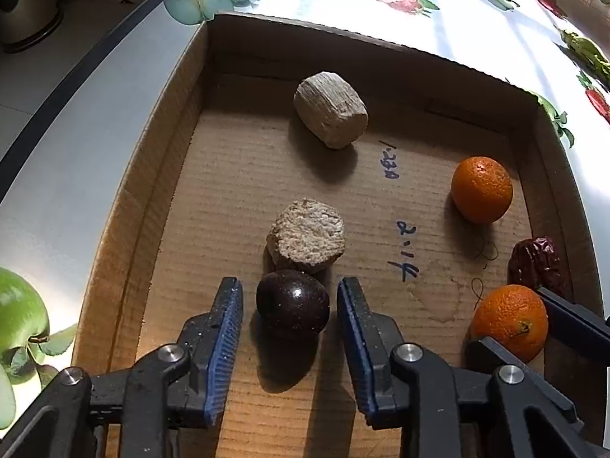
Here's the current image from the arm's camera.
Which is more close to camera, the round dark-purple plum or the shallow brown cardboard box? Answer: round dark-purple plum
What's the round dark-purple plum's width in centimetres? Leave out the unit. Answer: 2.5
What distance is the pale cut root chunk from the camera at in centimetres? Leave out the unit. Answer: 12.5
